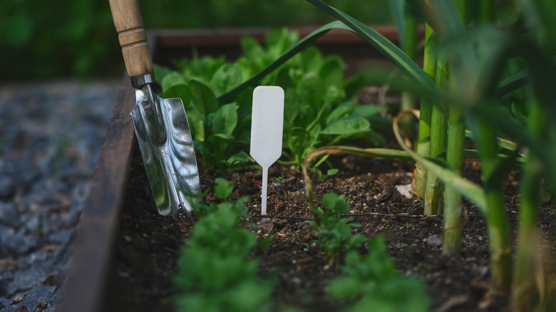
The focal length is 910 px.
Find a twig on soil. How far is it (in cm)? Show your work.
Location: (367, 214)
Opposite edges: (254, 216), (482, 216)
Size in pixels = 482 - 254 = 228 px
Physical size ≈ 22.5 cm
Distance = focal length × physical size / size in pixels = 910 × 22.5 / 228 = 89.8 cm
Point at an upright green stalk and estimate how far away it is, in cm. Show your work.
Location: (529, 221)
Opposite edges: (523, 310), (536, 103)
Size in pixels = √((536 - 523)² + (310 - 103)²) = 207 px
Physical size ≈ 16.0 cm
Distance = focal length × physical size / size in pixels = 910 × 16.0 / 207 = 70.3 cm
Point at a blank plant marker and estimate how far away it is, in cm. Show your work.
Location: (266, 131)
Opposite edges: (262, 214), (268, 85)
Size in pixels = √((268 - 262)² + (214 - 85)²) = 129 px
Physical size ≈ 12.8 cm
Distance = focal length × physical size / size in pixels = 910 × 12.8 / 129 = 90.3 cm
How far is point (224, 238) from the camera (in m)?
0.761
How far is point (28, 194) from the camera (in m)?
1.353
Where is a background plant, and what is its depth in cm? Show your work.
Location: (303, 90)
Opposite edges: (164, 95), (382, 107)
Size in pixels = √((382 - 164)² + (107 - 95)²) = 218 px
Physical size ≈ 26.2 cm
Distance = focal length × physical size / size in pixels = 910 × 26.2 / 218 = 109.4 cm
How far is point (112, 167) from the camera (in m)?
0.817
